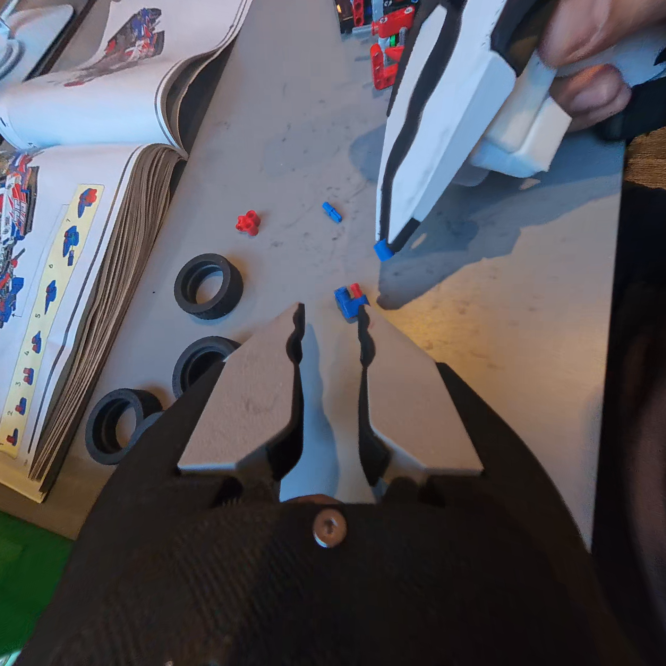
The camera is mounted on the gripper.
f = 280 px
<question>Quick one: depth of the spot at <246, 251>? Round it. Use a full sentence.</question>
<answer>The spot at <246, 251> appears at a camera distance of 19 centimeters.</answer>
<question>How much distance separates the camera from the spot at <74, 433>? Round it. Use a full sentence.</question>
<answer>The z-distance from the camera to the spot at <74, 433> is 19 centimeters.</answer>
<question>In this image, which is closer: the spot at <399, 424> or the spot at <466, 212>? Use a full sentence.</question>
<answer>Between the spot at <399, 424> and the spot at <466, 212>, the one closer to the camera is the spot at <399, 424>.</answer>
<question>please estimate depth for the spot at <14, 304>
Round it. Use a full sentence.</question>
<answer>The camera is separated from the spot at <14, 304> by 20 centimeters.</answer>
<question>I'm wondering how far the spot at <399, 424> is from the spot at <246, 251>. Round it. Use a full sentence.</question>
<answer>The real-world distance between the spot at <246, 251> and the spot at <399, 424> is approximately 17 centimeters.</answer>
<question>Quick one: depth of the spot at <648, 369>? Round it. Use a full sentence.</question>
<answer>Measured from the camera, the spot at <648, 369> is 14 centimeters away.</answer>
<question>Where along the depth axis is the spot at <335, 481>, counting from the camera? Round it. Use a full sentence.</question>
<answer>The distance between the lens and the spot at <335, 481> is 14 centimeters.</answer>
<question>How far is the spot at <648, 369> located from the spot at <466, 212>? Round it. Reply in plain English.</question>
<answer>Straight-line distance, the spot at <648, 369> to the spot at <466, 212>: 12 centimeters.</answer>
